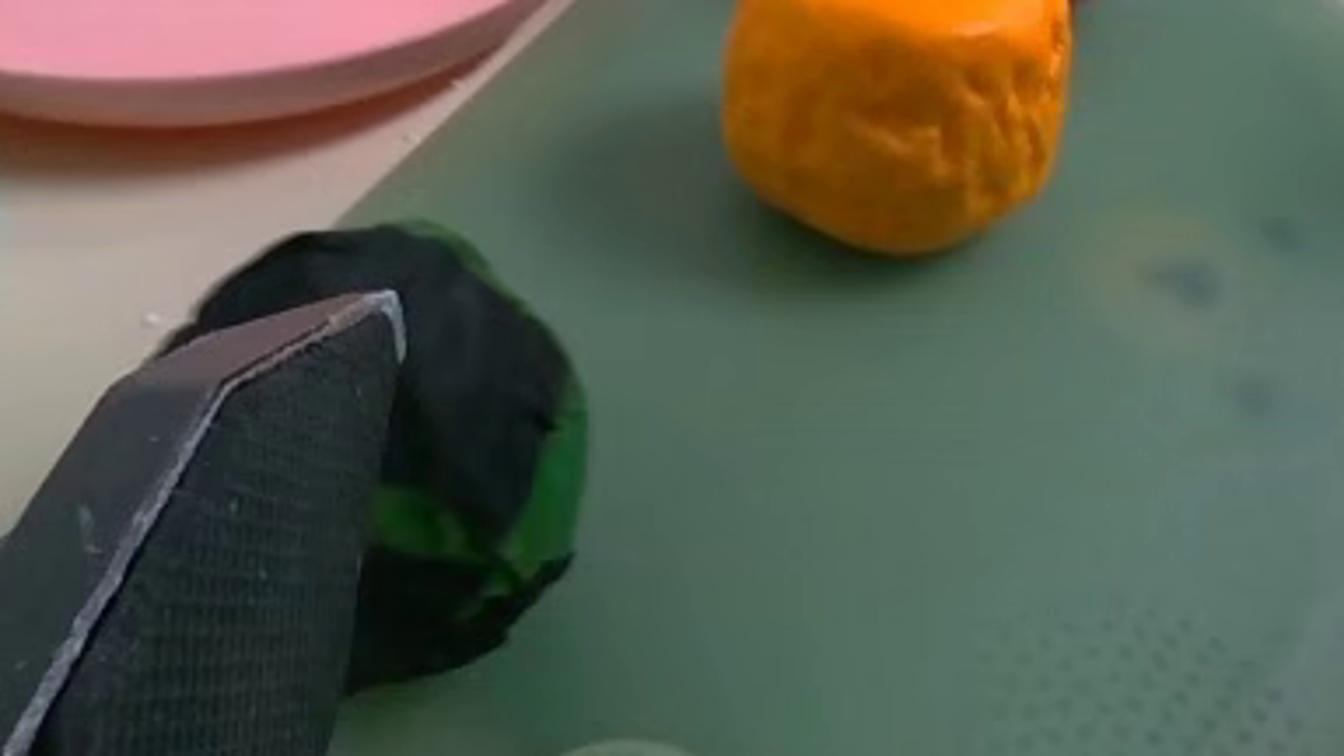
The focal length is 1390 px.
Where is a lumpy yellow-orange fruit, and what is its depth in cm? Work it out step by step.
Location: (901, 40)
Opposite edges: (726, 75), (1065, 75)
Span in the image = 1065 - 726 = 339 px
Actual span: about 6.3 cm
Depth = focal length * actual span / span in the image = 1390 * 6.3 / 339 = 25.8 cm
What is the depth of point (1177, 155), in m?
0.305
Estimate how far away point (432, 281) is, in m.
0.176
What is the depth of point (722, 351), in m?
0.247
